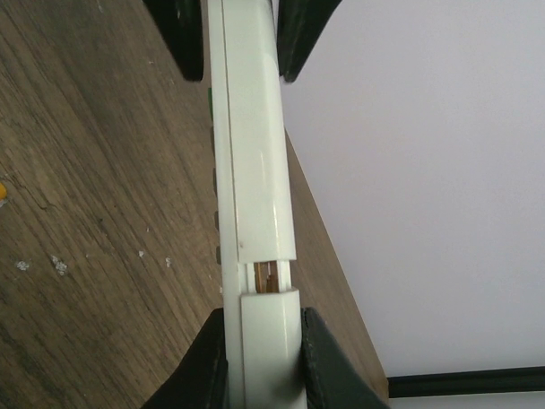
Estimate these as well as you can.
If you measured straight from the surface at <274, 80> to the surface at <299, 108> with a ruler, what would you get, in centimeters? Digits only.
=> 51.0
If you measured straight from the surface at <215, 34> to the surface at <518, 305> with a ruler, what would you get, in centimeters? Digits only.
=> 72.7
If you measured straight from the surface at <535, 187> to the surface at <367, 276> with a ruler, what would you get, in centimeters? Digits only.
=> 30.8
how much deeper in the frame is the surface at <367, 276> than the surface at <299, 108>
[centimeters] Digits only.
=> 9.3
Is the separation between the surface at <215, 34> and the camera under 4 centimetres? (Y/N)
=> N
